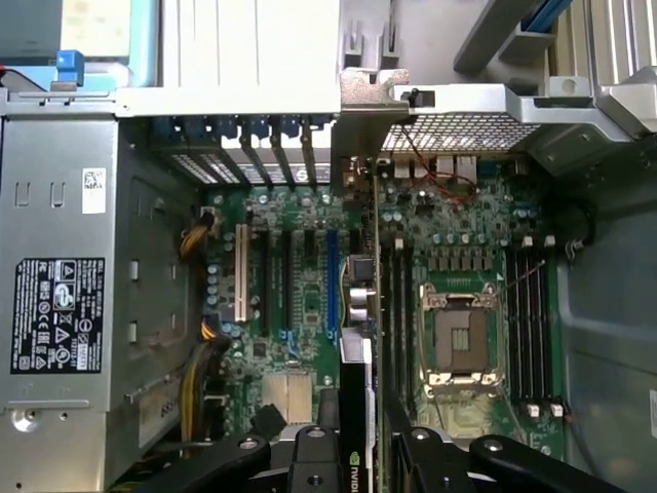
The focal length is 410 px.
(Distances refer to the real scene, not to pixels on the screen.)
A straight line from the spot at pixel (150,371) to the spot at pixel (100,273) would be 8.3 centimeters long.
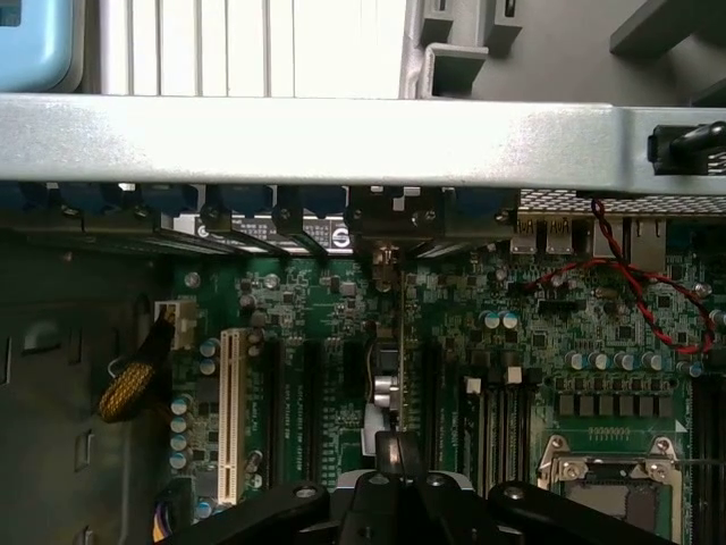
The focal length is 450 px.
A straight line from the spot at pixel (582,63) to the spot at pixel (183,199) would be 24.1 centimeters long.
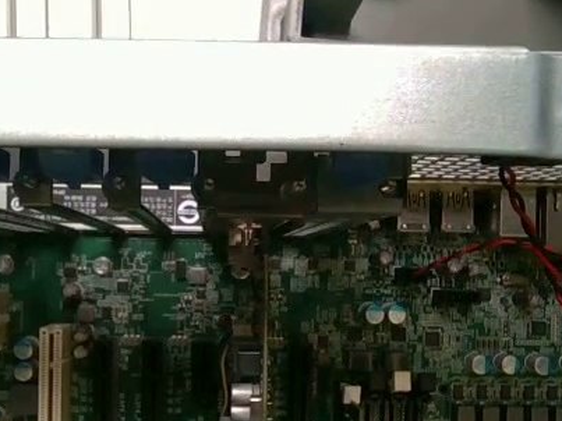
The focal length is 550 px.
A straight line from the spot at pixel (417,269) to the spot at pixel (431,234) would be 1.8 centimeters long.
